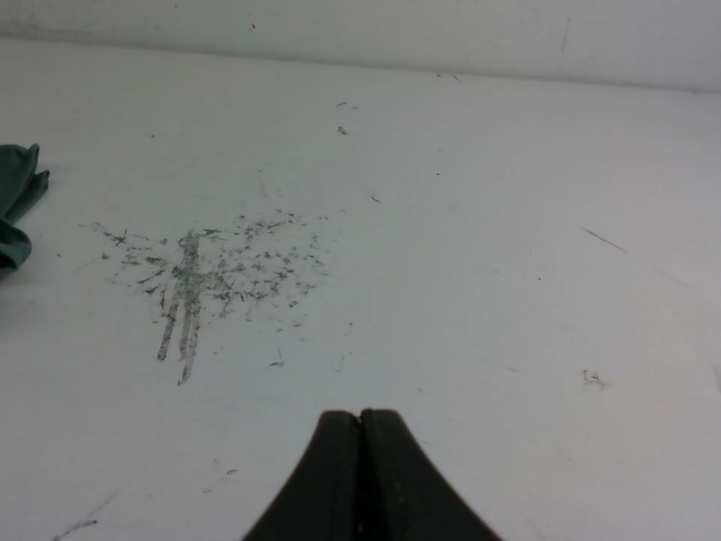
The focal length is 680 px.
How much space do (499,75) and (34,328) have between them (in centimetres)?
58.3

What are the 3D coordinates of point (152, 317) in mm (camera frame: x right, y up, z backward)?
(-115, -26, -373)

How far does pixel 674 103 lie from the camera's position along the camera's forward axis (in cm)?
72.7

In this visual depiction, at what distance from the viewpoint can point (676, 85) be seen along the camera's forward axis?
0.76m

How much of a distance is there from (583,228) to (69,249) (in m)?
0.35

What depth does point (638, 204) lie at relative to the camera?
52.5cm

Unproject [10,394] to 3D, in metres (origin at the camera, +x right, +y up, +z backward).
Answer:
(-0.166, -0.059, -0.318)

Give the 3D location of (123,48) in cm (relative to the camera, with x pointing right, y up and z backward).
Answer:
(-26.9, 25.2, -77.3)

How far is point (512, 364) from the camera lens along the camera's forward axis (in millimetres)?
361

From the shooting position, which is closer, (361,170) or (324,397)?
(324,397)

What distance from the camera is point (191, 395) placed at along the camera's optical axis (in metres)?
0.33

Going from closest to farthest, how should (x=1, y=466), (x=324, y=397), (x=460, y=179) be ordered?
1. (x=1, y=466)
2. (x=324, y=397)
3. (x=460, y=179)

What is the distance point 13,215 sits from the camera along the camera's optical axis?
0.45 meters

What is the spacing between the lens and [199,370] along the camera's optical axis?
0.34 meters

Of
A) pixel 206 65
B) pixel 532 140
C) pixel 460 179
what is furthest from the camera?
pixel 206 65

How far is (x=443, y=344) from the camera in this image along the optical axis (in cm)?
37.0

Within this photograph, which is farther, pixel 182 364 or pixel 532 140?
pixel 532 140

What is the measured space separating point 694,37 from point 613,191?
307 millimetres

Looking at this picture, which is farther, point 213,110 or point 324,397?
point 213,110

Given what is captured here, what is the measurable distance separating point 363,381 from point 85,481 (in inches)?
5.32

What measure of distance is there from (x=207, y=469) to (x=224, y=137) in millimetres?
360

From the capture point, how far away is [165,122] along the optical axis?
60.5 centimetres

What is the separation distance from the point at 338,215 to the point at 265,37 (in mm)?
368
